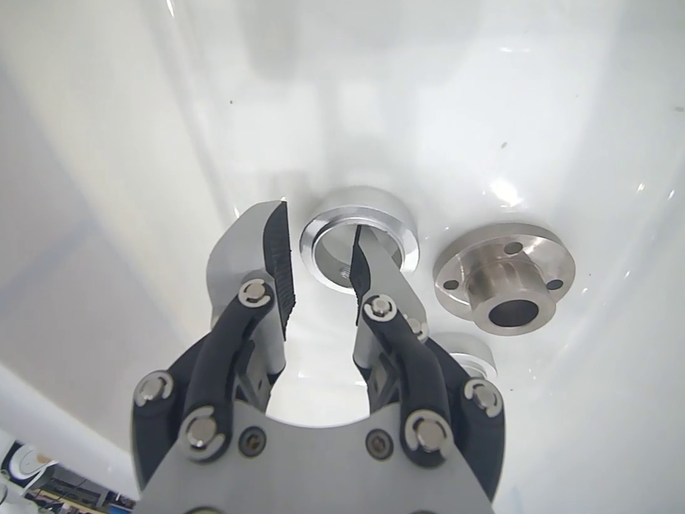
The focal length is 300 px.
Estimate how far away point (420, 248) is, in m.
0.133
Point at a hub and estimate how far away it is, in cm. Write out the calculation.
Pixel: (502, 280)
Endpoints: (476, 324), (529, 224)
Apparent size = √((529 − 476)² + (324 − 224)²) = 113 px
Real size ≈ 4.5 cm
Distance = focal length × real size ÷ apparent size = 300 × 4.5 ÷ 113 = 11.9 cm
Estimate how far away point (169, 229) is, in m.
0.153
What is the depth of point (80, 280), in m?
0.150
